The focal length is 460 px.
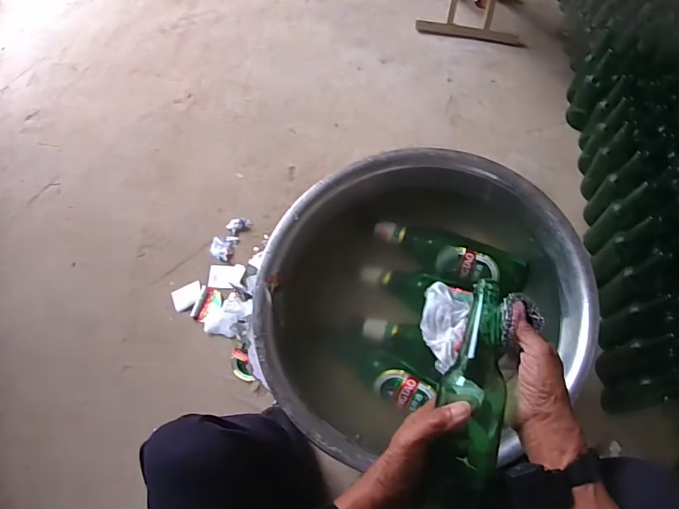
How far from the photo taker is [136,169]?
1.052 metres

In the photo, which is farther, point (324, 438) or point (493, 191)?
point (493, 191)

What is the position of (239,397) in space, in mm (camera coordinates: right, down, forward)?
(-195, 276, 845)

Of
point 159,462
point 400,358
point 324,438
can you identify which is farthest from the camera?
point 400,358

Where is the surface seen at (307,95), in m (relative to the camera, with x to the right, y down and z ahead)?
(-0.087, -0.405, 1.133)

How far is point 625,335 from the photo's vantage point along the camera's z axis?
2.585 feet

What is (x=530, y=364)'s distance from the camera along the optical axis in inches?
15.88

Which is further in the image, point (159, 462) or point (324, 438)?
point (324, 438)

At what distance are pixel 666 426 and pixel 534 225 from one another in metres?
0.614

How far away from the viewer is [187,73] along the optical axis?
46.40 inches

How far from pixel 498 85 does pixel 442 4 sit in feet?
1.120

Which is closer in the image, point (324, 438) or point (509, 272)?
point (324, 438)

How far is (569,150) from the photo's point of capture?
1034mm

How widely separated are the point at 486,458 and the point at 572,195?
2.606 feet

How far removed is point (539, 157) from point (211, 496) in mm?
998

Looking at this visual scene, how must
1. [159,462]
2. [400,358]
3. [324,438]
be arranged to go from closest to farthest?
[159,462], [324,438], [400,358]

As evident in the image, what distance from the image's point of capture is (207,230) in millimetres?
995

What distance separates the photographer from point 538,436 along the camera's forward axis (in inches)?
15.15

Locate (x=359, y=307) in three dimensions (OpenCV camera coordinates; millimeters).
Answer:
(28, 76, 662)

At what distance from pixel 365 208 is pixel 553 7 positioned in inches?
44.37

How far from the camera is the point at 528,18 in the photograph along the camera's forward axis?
1.208 metres

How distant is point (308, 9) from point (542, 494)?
53.25 inches

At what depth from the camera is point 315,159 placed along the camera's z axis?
105.6cm
